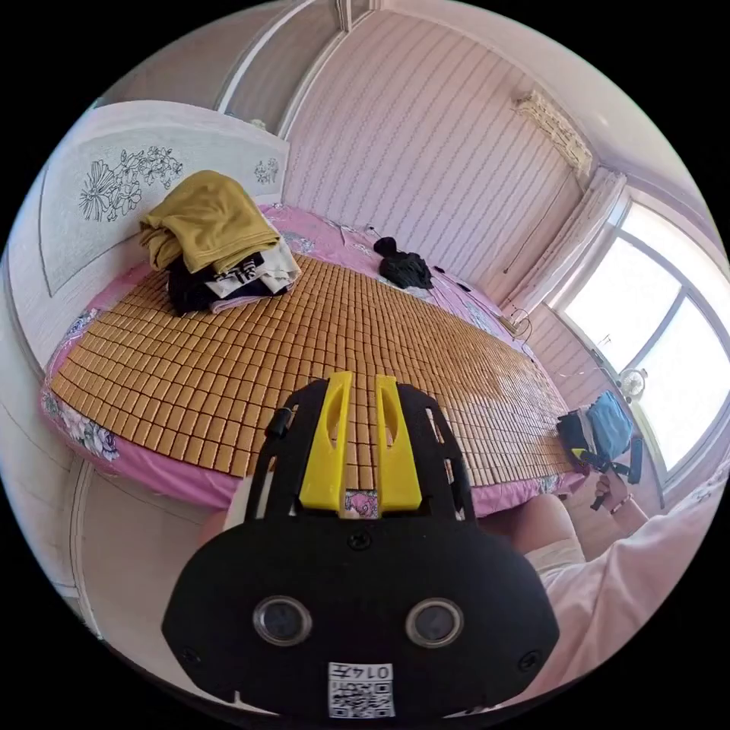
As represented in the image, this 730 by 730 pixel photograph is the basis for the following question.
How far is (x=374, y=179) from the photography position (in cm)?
142.5

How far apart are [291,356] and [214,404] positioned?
0.621 ft

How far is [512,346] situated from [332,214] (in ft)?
6.171

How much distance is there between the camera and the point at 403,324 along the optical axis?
0.770 metres

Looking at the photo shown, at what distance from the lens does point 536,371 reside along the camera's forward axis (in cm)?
121.7

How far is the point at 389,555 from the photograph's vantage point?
4.3 cm

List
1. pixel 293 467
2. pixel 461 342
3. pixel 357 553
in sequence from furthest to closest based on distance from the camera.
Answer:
1. pixel 461 342
2. pixel 293 467
3. pixel 357 553

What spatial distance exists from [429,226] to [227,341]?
2075 millimetres

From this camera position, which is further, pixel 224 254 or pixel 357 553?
pixel 224 254

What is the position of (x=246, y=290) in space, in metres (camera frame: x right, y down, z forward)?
(-0.305, -0.205, 0.466)

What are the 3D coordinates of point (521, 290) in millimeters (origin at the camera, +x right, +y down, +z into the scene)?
(1843, -985, 2086)

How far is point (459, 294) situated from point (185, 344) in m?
1.706

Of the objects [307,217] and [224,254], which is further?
[307,217]

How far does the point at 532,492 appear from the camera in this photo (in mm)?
498

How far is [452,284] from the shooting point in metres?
1.643

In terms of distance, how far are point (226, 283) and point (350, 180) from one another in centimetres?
180.6

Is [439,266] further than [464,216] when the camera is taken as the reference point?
Yes

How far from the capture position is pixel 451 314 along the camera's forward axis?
110.9cm

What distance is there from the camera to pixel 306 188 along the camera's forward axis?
1448 mm

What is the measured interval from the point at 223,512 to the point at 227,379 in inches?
9.10

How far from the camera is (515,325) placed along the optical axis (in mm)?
1571

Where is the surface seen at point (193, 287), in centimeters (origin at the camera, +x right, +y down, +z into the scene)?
(-38.8, -18.9, 36.0)

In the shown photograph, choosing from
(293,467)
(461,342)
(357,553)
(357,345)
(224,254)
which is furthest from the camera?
(461,342)
